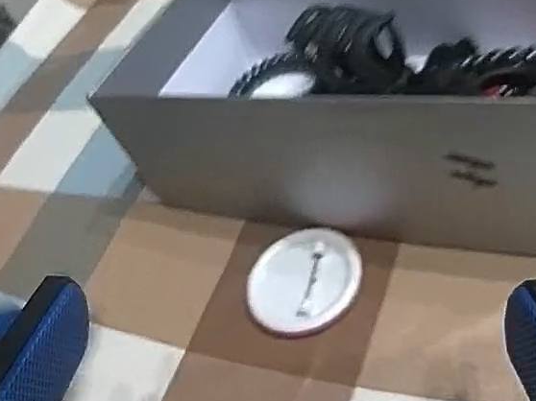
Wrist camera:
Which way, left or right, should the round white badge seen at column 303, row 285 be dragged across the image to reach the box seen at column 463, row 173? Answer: right
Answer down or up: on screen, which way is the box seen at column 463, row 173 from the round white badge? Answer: up
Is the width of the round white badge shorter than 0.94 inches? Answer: no
